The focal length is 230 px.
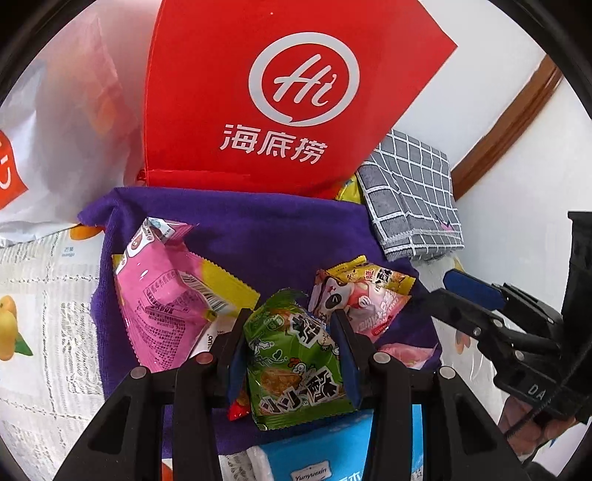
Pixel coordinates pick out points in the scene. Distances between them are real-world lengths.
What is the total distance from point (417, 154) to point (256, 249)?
365 mm

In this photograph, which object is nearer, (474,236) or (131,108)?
(131,108)

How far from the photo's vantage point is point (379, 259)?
0.893 ft

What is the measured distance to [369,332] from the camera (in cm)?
17.5

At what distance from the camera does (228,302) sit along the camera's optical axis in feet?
0.398

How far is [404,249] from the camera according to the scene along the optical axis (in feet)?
0.819

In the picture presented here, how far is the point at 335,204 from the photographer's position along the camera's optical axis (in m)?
0.260

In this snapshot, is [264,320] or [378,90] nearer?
[264,320]

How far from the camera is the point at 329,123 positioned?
17.0 cm

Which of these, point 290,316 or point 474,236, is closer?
point 290,316

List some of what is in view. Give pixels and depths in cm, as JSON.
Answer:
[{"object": "green snack packet", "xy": [292, 355], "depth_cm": 9.9}, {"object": "pink snack packet", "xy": [166, 292], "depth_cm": 10.6}]

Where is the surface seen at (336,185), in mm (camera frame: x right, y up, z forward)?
(52, 85, 257)

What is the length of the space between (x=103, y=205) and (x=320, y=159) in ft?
0.673

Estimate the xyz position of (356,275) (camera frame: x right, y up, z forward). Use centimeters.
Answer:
(6.3, -1.8, 21.8)

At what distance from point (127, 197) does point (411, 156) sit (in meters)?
0.439

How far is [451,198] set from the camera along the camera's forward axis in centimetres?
43.5

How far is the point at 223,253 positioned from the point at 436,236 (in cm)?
32.0

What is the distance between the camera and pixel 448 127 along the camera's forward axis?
0.347 meters
